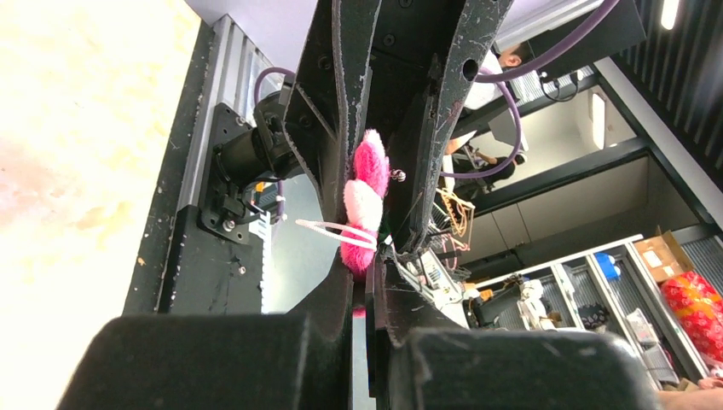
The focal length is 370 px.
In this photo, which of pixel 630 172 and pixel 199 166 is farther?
pixel 630 172

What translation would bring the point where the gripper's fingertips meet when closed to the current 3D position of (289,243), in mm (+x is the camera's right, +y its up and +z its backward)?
(-114, -37, -388)

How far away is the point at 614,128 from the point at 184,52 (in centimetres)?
449.4

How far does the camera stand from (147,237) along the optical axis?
0.350m

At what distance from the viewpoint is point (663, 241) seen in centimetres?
308.7

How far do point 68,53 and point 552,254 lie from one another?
445.7cm

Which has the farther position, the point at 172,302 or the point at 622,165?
the point at 622,165

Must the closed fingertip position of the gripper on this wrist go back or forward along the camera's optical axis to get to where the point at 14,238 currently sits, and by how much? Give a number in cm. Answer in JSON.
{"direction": "forward", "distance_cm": 9.7}

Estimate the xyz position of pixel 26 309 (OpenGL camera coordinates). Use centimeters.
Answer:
(-22.3, -6.8, -23.9)

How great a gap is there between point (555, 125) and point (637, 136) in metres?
0.824

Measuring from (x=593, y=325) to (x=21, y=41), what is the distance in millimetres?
3857

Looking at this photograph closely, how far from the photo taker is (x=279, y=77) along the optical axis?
2.328 ft

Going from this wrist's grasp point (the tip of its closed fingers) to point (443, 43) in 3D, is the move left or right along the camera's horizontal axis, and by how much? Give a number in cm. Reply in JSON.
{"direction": "right", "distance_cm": 3.4}

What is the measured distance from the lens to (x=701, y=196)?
3.264 m

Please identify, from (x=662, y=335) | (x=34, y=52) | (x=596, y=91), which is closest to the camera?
(x=34, y=52)

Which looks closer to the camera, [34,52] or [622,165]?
[34,52]

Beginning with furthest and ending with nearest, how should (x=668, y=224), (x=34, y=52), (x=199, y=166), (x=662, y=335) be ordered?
(x=668, y=224), (x=662, y=335), (x=199, y=166), (x=34, y=52)

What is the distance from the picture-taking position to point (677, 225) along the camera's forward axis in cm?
350.5

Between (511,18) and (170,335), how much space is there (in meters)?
0.788

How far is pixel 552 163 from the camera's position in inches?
158.24

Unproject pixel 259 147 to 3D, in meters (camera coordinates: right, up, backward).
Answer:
(-0.125, 0.067, -0.426)

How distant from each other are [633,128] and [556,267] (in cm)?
172.2

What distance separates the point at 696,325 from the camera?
2.746 metres

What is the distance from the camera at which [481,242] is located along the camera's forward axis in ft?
14.041

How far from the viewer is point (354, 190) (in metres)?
0.119

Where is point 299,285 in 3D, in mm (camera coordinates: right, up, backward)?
(-96, -114, -524)

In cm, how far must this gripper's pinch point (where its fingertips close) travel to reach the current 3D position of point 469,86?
8.4
